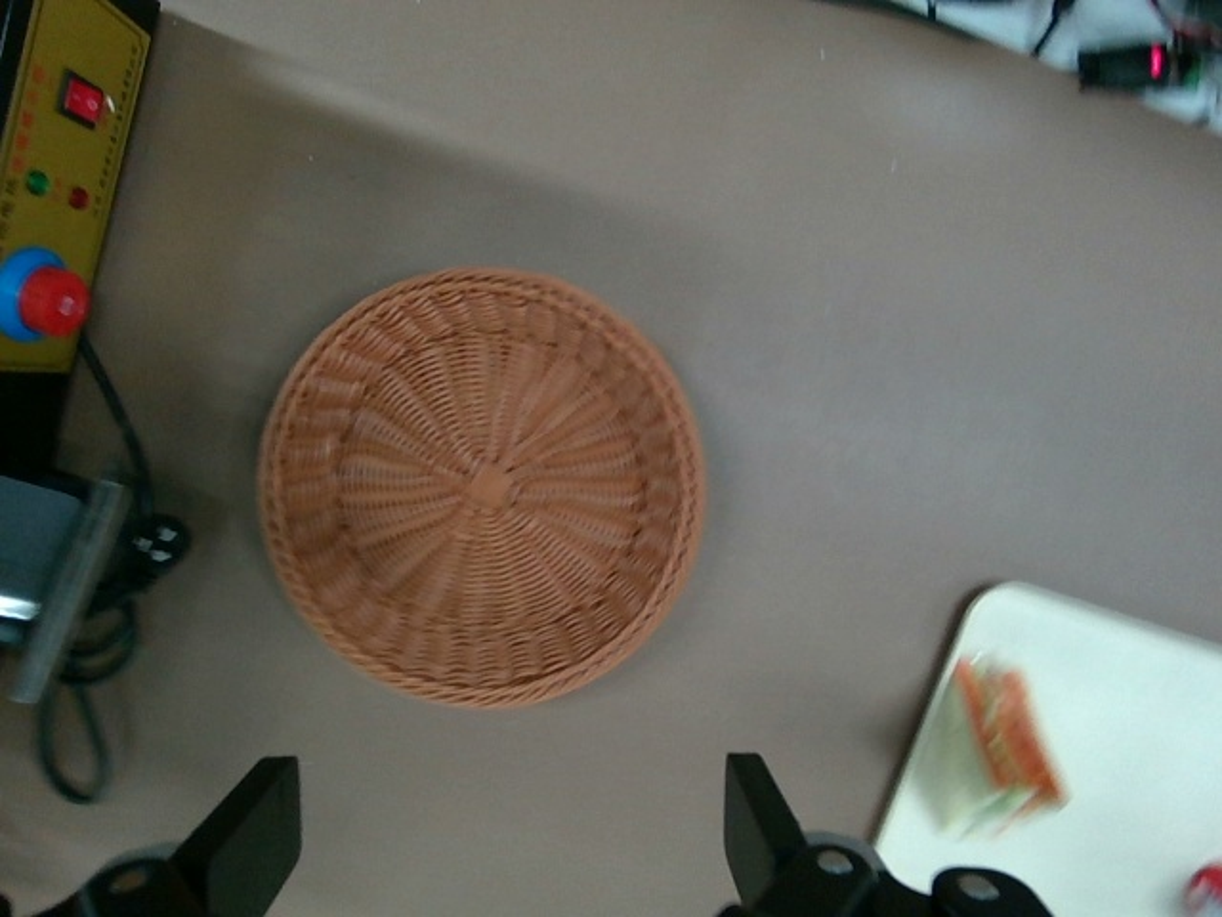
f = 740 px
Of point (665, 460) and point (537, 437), point (665, 460) is higher.
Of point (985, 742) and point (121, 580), point (985, 742) is higher.
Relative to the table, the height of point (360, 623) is 3.6 centimetres.
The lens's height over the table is 53.9 centimetres.
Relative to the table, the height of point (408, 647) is 3.5 centimetres.
